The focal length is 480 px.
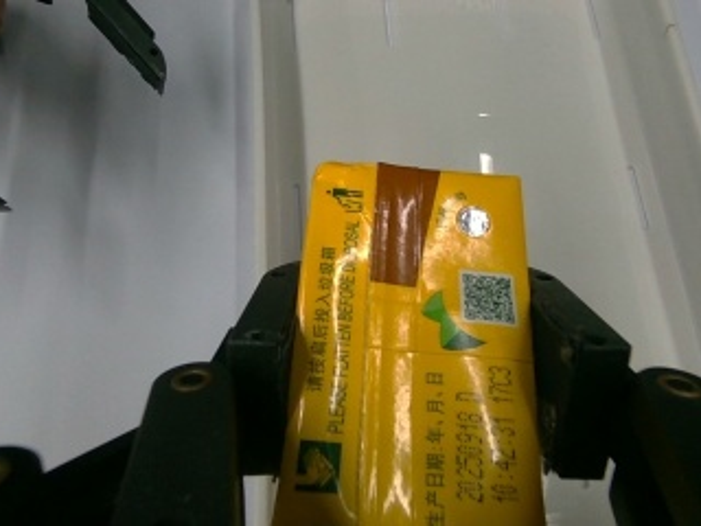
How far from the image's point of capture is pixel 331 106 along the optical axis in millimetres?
253

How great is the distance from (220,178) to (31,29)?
0.147m

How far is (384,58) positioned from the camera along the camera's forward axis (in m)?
0.262

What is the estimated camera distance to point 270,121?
0.220 metres

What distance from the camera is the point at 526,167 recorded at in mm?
241

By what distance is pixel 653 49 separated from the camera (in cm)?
23.3

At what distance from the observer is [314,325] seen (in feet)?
0.268

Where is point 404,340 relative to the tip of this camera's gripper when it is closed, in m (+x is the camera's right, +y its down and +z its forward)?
(-0.002, 0.005, -0.032)

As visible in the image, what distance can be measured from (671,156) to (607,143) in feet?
0.099

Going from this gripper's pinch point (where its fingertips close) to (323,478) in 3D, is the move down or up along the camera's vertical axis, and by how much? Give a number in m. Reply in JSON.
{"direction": "down", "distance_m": 0.024}

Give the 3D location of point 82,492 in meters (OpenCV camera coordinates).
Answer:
(-0.034, 0.029, 0.061)

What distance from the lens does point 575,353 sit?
69mm

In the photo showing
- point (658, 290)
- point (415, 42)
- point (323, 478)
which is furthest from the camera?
point (415, 42)

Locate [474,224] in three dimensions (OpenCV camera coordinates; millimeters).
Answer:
(23, -7, 88)

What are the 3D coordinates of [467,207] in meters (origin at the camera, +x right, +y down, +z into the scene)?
(0.022, -0.010, 0.089)

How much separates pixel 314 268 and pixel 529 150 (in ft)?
0.644

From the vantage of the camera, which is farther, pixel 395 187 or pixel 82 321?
pixel 82 321

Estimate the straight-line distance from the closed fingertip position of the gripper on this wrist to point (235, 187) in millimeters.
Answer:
155

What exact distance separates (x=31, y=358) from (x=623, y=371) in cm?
23.9

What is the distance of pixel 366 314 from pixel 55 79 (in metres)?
0.266

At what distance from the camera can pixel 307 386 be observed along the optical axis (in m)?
0.077

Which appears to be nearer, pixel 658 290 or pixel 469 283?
pixel 469 283

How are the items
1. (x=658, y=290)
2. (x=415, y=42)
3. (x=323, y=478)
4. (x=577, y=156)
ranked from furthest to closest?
1. (x=415, y=42)
2. (x=577, y=156)
3. (x=658, y=290)
4. (x=323, y=478)

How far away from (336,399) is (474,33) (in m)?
0.252

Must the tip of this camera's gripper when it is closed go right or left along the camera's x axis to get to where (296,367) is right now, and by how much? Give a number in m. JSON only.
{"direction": "left", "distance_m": 0.020}

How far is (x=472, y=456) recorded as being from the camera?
0.238 ft

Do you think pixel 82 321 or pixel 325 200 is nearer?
pixel 325 200
